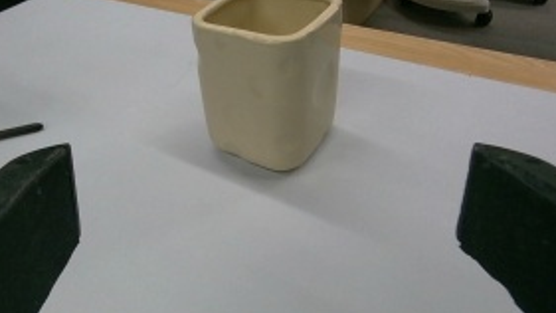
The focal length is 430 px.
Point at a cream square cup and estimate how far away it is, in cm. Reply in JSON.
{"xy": [266, 10], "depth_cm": 31.8}
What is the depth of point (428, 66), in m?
0.434
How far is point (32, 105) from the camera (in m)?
0.412
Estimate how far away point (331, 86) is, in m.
0.301
